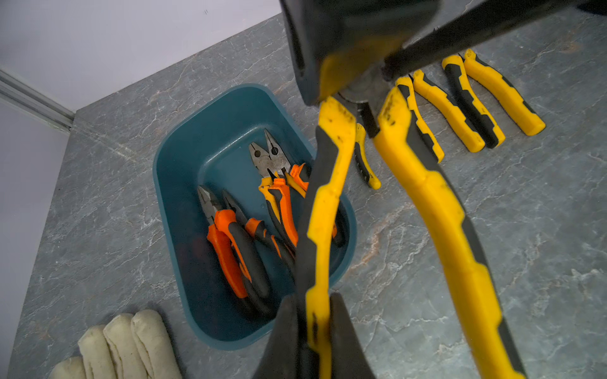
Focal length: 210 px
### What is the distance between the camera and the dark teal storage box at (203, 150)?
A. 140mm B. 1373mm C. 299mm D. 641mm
C. 299mm

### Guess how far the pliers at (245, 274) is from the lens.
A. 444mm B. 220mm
B. 220mm

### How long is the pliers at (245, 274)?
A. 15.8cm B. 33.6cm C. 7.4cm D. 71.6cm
A. 15.8cm

